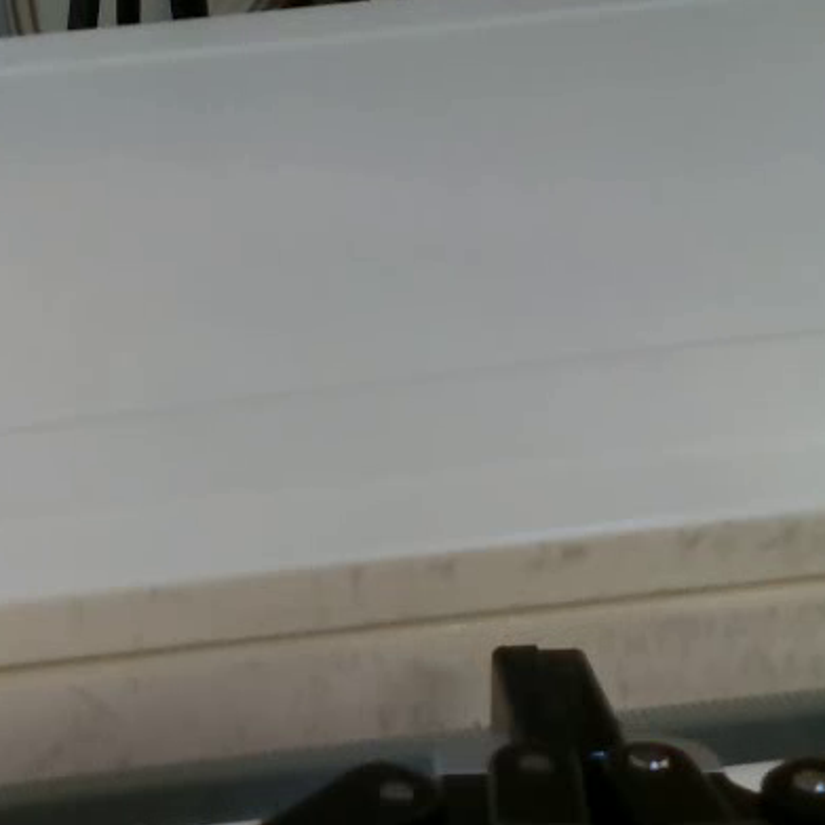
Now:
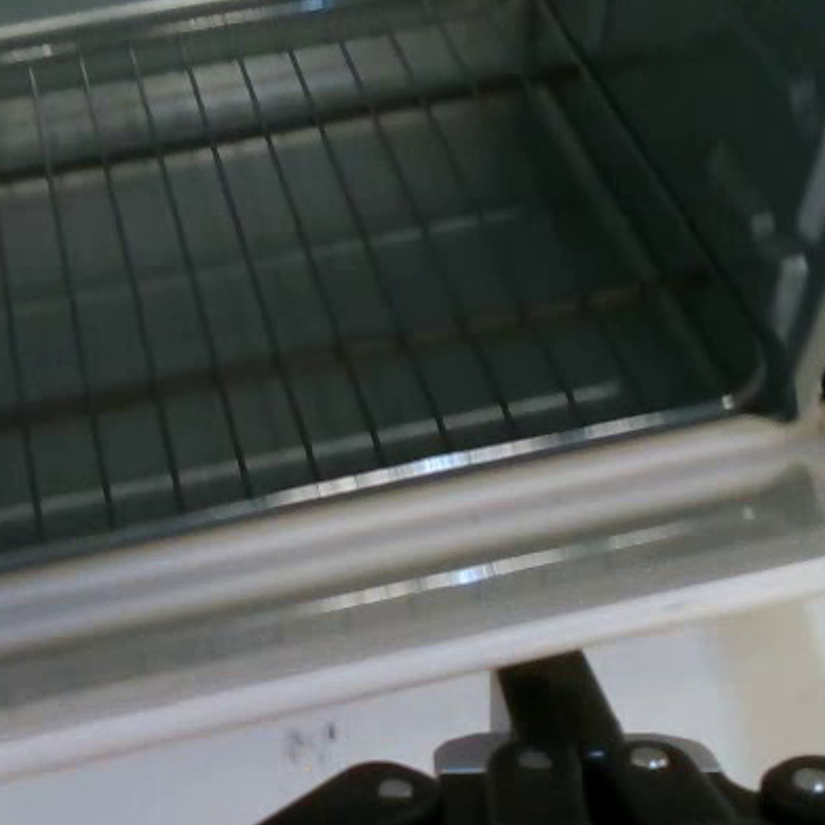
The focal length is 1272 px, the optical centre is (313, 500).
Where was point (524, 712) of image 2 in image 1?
on the gripper
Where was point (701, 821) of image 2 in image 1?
on the gripper
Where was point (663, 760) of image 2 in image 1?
on the gripper
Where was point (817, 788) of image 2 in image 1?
on the gripper
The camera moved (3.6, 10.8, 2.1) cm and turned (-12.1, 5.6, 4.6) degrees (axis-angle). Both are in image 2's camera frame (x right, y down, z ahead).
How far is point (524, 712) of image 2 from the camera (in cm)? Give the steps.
In image 1: it moves with the camera, so can't triangulate
Depth ≈ 15.7 cm
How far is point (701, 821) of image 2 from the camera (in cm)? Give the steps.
In image 1: it moves with the camera, so can't triangulate
Depth ≈ 12.6 cm
